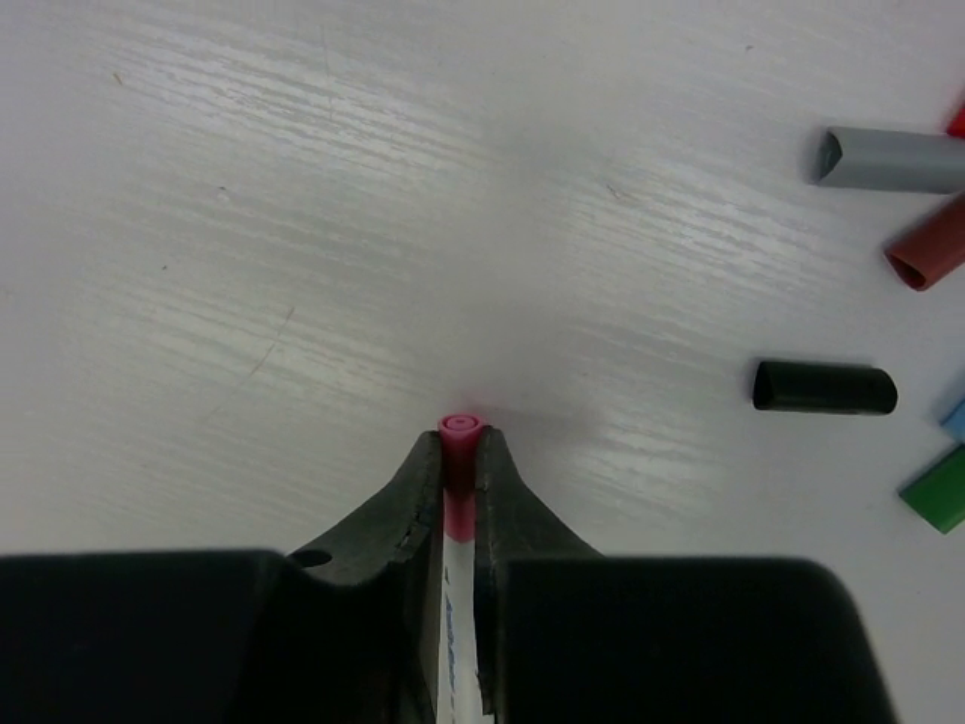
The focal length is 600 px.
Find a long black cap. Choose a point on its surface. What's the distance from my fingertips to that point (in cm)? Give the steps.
Where the fingertips would meet: at (464, 443), depth ~ 14.9 cm
Long black cap: at (786, 385), depth ~ 14.5 cm
Forward = object depth - fingertip depth = 14.5 - 14.9 = -0.4 cm
Right of the fingertips ~ 7.9 cm
Down from the fingertips ~ -1.4 cm
Straight-line distance = sqrt(forward**2 + right**2 + down**2) = sqrt((-0.4)**2 + 7.9**2 + (-1.4)**2) = 8.0 cm
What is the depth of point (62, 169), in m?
0.144
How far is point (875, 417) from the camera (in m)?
0.154
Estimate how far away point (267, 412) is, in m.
0.162
